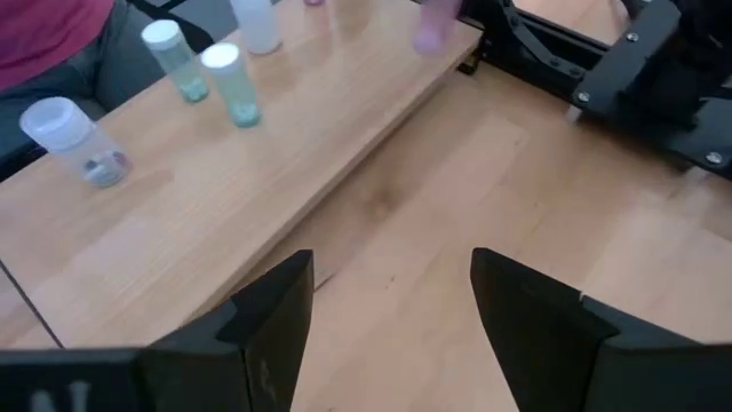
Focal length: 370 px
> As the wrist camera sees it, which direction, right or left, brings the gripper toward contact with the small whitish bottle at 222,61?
left
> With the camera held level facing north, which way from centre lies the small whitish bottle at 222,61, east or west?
west
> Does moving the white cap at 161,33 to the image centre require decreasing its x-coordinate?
no
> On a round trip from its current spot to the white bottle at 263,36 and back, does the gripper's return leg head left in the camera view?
no
